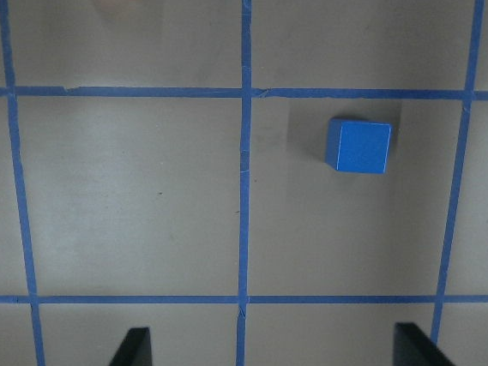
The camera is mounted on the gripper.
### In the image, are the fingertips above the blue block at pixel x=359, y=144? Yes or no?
no

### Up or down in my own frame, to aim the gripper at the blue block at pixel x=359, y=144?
up

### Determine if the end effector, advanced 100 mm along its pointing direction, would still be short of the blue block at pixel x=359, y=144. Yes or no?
yes

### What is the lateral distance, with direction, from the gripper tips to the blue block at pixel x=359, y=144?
right: 4.1 in

